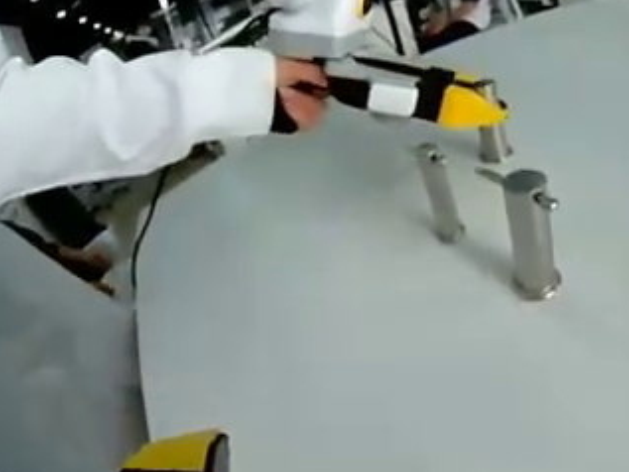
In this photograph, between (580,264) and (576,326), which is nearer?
(576,326)

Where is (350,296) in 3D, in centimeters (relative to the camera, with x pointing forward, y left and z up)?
(25.3, -2.1, -3.6)

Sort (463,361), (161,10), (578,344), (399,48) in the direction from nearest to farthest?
(578,344) < (463,361) < (399,48) < (161,10)

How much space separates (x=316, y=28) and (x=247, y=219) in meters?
0.194

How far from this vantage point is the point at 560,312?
17.4 centimetres

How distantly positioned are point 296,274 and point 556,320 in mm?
177

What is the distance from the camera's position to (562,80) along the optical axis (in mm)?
393

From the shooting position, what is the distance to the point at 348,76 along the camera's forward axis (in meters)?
0.284

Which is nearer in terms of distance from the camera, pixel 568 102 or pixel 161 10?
pixel 568 102

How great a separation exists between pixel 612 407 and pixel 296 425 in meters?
0.145

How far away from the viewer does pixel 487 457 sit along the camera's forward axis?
0.138 metres

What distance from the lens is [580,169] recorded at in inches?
10.01

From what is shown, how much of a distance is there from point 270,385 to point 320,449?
2.14 inches

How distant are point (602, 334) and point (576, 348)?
14 millimetres

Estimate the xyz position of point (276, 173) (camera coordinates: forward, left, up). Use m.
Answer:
(0.470, 0.044, 0.069)

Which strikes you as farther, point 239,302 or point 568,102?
point 568,102

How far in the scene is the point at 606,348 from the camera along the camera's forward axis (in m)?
0.147

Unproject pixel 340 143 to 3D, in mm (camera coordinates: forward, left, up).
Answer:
(464, -27, 103)

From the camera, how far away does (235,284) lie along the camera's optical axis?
320mm

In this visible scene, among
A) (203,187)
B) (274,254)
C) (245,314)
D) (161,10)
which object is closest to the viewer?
(245,314)

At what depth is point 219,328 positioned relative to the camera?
0.285m

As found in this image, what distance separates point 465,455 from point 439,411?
25 mm

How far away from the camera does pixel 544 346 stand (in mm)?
164
